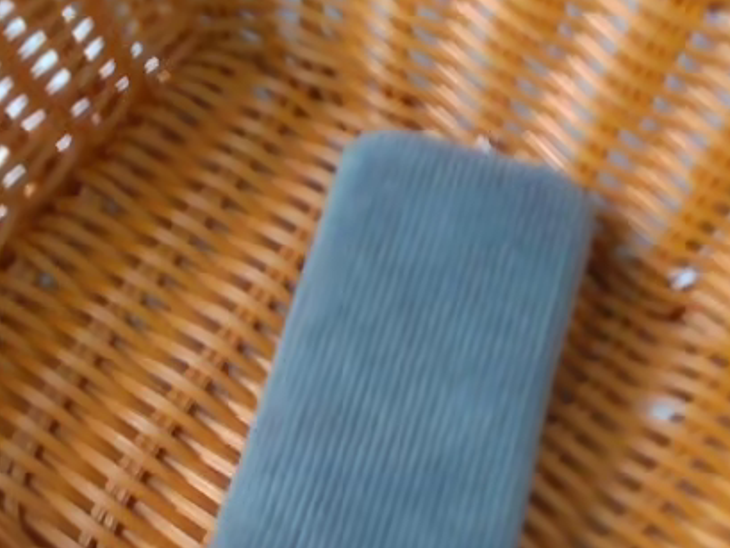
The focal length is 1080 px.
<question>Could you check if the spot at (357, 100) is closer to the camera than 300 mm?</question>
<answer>yep</answer>
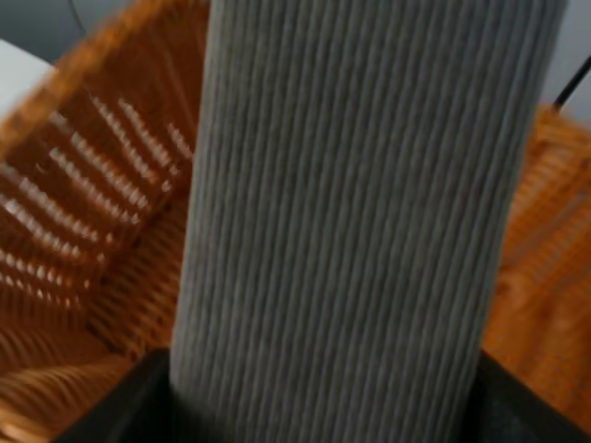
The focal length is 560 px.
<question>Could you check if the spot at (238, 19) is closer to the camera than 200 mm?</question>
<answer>yep</answer>
